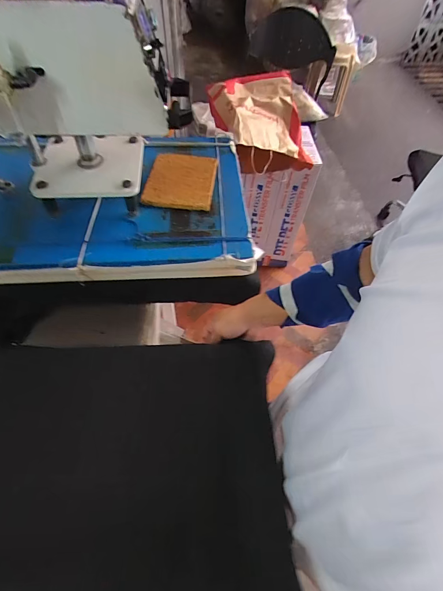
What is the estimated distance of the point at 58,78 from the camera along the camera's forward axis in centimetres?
44.3

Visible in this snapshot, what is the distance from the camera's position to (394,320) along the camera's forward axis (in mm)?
232

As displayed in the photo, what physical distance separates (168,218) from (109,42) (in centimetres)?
29.1

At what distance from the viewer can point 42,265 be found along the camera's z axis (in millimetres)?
583

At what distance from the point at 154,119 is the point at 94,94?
0.09m

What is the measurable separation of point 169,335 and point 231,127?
0.79 meters

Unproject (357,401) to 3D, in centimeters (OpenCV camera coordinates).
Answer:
(11.2, 8.8, 27.0)

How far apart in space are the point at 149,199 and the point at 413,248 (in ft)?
1.79

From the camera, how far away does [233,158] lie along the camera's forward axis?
2.580 ft

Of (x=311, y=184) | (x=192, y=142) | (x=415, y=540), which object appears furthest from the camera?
(x=311, y=184)

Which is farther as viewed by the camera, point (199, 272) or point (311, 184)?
point (311, 184)

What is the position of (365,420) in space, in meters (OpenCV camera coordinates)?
(0.115, 0.099, 0.260)

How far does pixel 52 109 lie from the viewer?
479 mm

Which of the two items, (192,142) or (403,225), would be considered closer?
(403,225)

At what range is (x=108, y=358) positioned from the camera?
54.1 centimetres

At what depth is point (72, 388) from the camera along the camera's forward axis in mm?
520

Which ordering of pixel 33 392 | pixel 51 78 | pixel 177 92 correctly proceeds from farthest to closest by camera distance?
pixel 177 92 > pixel 33 392 > pixel 51 78

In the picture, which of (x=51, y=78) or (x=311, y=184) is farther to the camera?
(x=311, y=184)

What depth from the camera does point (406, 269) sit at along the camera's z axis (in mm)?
238

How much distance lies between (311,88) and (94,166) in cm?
231.1

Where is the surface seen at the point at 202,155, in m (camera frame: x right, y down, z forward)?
(-0.045, -0.333, 0.781)

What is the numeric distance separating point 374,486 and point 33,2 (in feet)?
1.97

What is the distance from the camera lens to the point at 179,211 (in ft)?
2.19
